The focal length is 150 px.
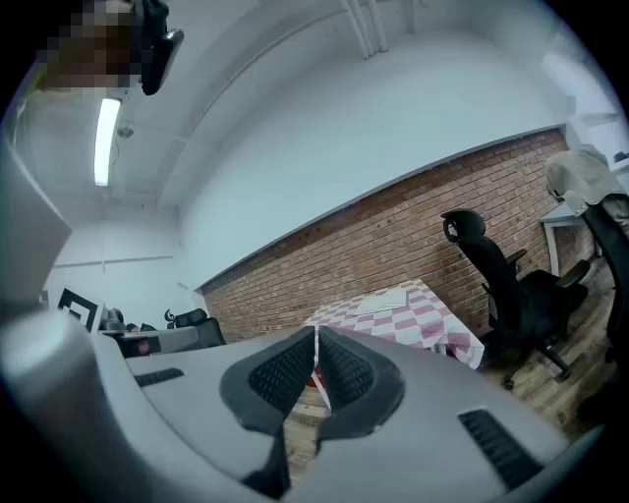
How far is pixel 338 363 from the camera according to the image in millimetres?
78

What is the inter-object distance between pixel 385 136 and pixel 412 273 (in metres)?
0.986

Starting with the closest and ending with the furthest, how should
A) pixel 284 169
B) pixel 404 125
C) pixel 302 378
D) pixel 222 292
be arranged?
pixel 302 378, pixel 404 125, pixel 284 169, pixel 222 292

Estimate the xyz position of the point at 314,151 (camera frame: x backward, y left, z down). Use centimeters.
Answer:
(-106.3, 2.3, -79.7)

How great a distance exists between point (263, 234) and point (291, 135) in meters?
0.952

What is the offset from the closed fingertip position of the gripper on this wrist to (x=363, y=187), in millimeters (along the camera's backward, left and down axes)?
(-821, -317, -482)

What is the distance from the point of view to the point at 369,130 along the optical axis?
34.41 inches

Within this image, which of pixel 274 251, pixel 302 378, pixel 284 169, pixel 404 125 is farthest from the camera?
pixel 274 251

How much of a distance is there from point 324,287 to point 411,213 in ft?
2.862

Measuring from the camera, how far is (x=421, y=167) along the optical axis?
2.516 feet

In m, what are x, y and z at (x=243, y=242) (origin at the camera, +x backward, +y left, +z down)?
(-1.435, 0.756, -0.092)

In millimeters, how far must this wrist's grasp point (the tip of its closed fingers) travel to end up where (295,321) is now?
1425

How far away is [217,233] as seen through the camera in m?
1.645

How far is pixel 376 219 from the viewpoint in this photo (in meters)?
1.028

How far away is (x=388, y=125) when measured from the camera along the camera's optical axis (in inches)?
31.93

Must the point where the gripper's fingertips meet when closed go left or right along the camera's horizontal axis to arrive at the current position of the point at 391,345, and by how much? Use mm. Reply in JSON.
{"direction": "right", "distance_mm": 51}

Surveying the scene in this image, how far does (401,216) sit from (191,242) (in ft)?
9.499

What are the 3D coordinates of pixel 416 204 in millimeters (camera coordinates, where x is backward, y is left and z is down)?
(-904, -695, -324)

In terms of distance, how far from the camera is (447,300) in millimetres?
824

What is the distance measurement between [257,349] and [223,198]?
1986 millimetres

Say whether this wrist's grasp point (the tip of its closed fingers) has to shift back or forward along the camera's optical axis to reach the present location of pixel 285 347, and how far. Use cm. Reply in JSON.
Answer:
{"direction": "back", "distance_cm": 3.1}

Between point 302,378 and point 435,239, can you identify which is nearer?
point 302,378

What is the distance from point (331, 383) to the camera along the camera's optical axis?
8.1 centimetres

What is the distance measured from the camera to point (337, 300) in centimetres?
117.7

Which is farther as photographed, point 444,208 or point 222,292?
point 222,292

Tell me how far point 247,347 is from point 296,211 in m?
1.147

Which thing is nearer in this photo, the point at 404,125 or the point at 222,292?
the point at 404,125
